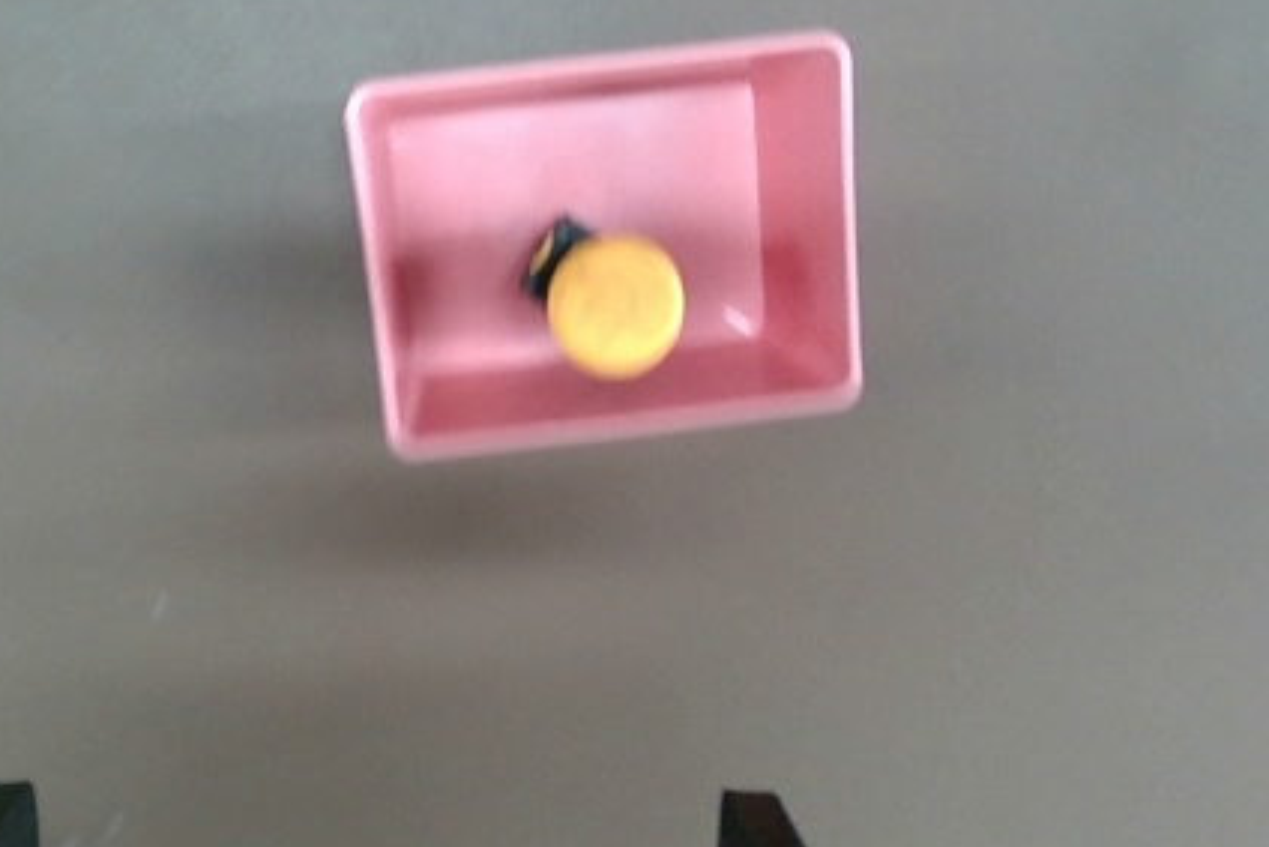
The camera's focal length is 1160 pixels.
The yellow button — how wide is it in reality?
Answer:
3.8 cm
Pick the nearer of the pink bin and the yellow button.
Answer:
the yellow button
